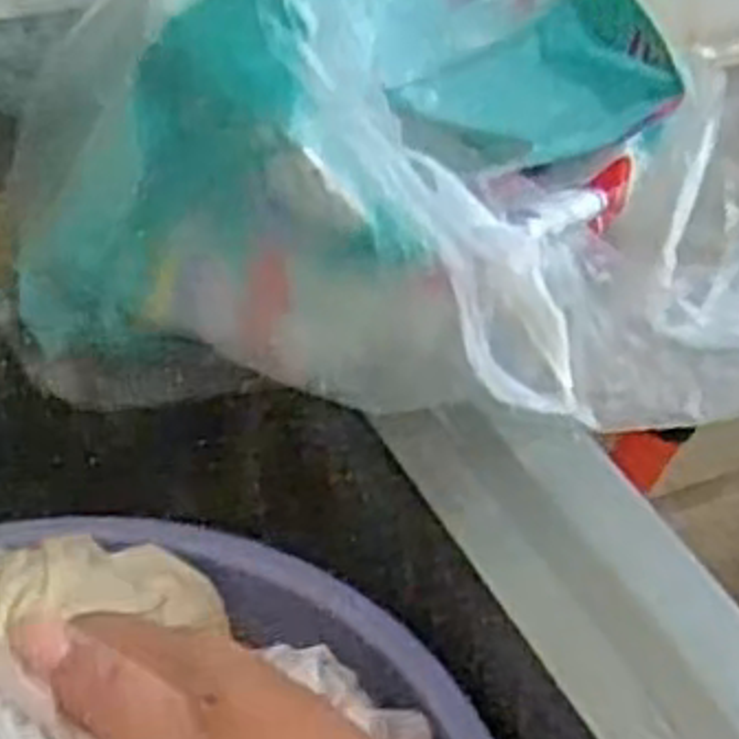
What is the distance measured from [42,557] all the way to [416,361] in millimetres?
170

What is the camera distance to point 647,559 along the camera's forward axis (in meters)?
0.497

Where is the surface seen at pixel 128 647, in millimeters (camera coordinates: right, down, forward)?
(-63, 73, 358)

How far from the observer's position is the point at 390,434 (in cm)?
54.9

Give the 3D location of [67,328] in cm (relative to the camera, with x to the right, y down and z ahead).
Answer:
(-12.2, -1.6, 55.6)

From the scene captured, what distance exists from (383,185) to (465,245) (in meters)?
0.038

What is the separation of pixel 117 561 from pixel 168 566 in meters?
0.021

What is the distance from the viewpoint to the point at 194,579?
22.47 inches

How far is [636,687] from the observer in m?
0.465

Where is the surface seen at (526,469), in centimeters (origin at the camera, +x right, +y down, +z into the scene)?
(5.9, 3.8, 52.6)

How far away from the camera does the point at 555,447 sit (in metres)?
0.530

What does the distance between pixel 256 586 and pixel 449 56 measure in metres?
0.228

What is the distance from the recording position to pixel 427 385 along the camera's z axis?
0.518 metres

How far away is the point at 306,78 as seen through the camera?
0.439m

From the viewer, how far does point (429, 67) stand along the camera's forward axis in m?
0.557

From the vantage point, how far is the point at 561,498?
20.33 inches

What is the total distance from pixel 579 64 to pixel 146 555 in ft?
0.871

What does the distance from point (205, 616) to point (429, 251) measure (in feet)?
0.587
